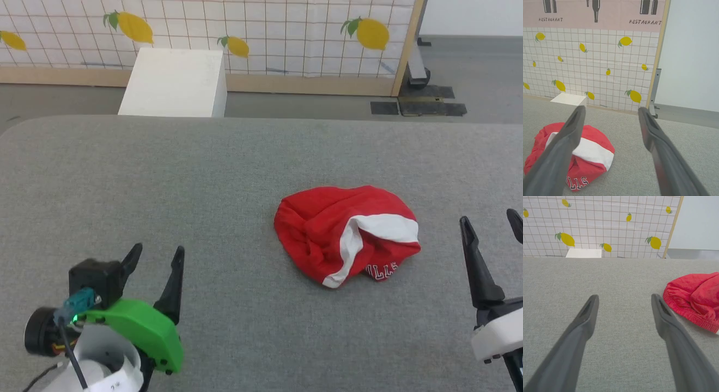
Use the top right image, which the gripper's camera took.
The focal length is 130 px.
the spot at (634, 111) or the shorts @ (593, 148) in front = the shorts @ (593, 148)
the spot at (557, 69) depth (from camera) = 97.1 cm
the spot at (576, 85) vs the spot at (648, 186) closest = the spot at (648, 186)
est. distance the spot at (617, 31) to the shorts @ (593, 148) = 74.7 cm
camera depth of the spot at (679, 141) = 37.3 cm
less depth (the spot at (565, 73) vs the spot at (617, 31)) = the spot at (617, 31)
